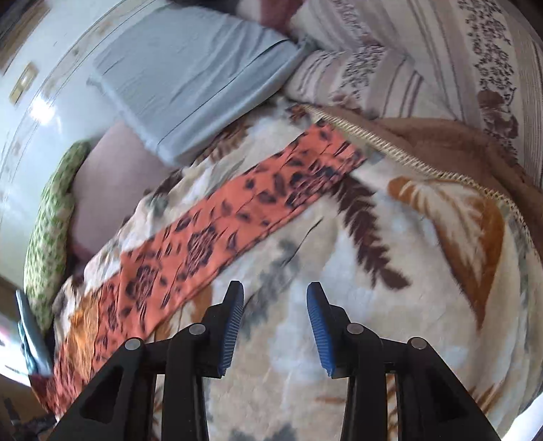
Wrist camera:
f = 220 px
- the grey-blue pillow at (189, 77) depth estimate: 34.2cm
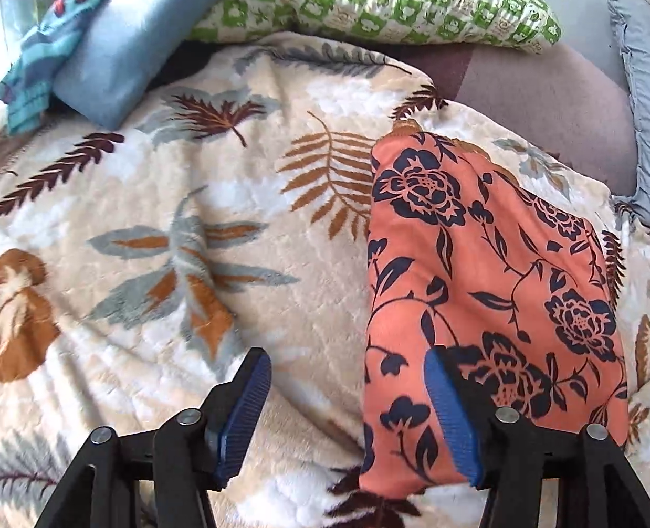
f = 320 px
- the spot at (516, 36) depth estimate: 29.8cm
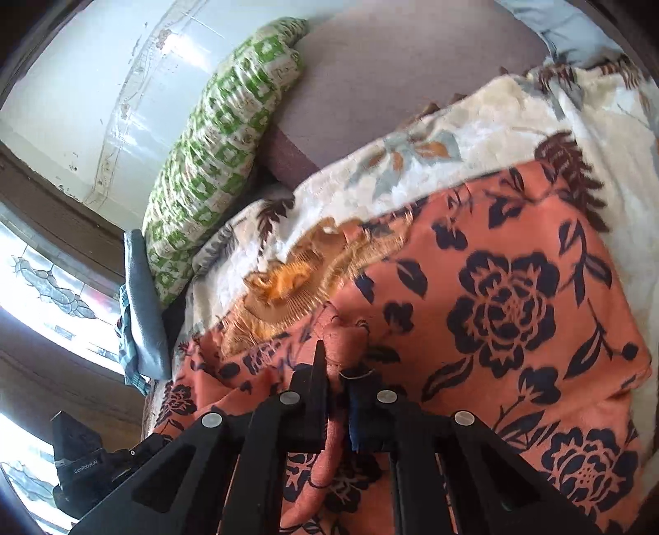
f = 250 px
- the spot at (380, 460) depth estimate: 12.9cm
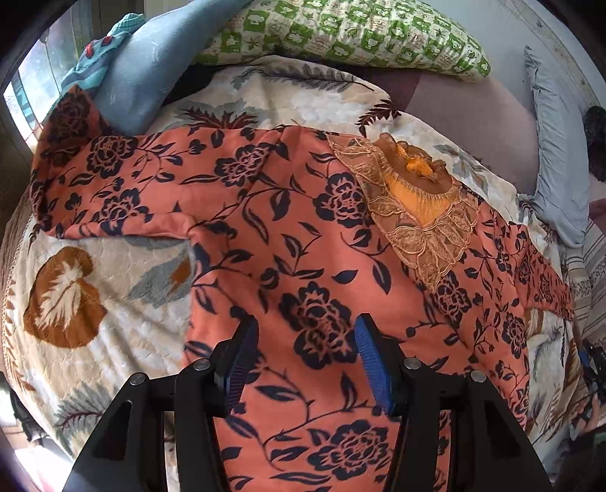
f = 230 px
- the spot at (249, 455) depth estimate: 13.5cm
